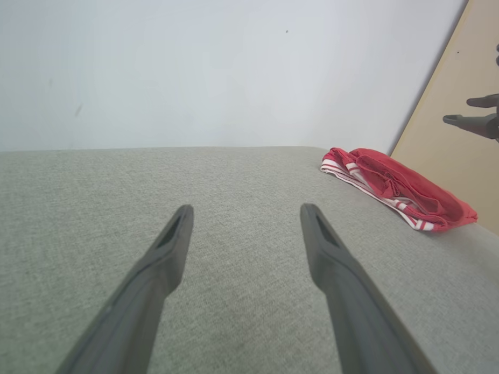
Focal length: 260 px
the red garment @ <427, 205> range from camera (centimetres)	29.7
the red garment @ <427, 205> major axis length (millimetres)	182
